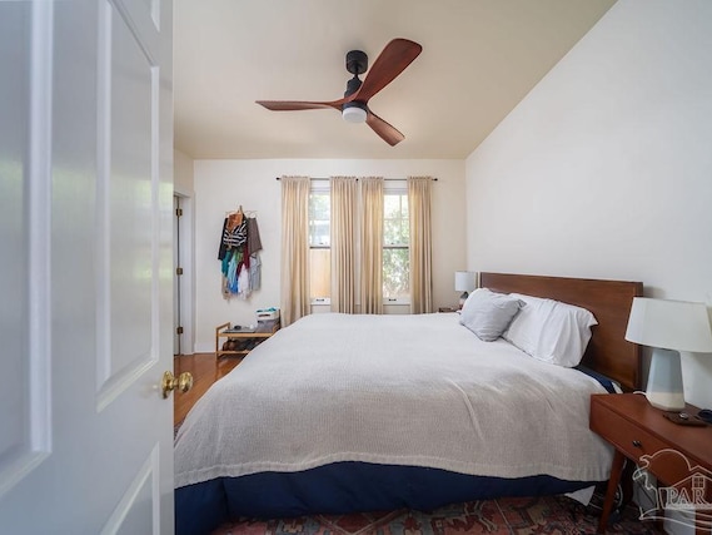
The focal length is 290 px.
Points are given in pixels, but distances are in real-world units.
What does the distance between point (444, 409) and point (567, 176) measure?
5.78 ft

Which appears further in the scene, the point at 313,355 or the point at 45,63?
the point at 313,355

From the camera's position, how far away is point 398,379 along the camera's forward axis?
55.9 inches

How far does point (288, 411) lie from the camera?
1315 mm

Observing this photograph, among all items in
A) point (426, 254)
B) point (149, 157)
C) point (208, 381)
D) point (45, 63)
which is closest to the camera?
point (45, 63)

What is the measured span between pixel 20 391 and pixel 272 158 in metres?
3.91

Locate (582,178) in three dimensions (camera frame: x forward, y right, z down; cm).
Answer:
(178, 147, -57)

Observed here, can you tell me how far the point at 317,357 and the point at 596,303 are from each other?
1.62 meters

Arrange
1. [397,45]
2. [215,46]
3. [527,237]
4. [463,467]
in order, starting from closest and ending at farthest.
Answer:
[463,467], [397,45], [215,46], [527,237]

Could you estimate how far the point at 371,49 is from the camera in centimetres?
193

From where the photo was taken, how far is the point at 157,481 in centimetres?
71

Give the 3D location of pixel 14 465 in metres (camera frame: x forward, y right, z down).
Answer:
(0.33, -0.36, 0.21)

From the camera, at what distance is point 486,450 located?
1.26 metres

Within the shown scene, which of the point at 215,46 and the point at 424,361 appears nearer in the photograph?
the point at 424,361

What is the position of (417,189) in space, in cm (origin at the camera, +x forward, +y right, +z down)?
(375, 82, -101)

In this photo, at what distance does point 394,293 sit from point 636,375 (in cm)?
270

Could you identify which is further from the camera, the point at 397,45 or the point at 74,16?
the point at 397,45

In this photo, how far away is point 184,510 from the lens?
4.16 ft

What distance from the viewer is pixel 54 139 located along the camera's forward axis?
40cm

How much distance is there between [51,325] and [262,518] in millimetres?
1521

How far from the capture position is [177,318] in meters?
3.84

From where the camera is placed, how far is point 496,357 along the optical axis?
5.43 ft

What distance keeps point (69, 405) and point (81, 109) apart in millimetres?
426
